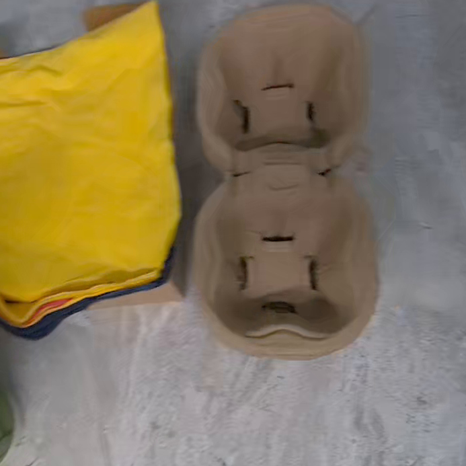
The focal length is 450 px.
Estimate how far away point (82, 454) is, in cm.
33.6
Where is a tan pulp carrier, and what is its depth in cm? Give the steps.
Location: (282, 183)
Endpoints: (284, 5), (284, 359)
Size in pixels = 359 - 5 = 354 px
Actual size ≈ 22.8 cm
Distance from the camera = focal length * actual size / size in pixels = 450 * 22.8 / 354 = 29.0 cm
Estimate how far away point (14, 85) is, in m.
0.367
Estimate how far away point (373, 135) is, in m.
0.352
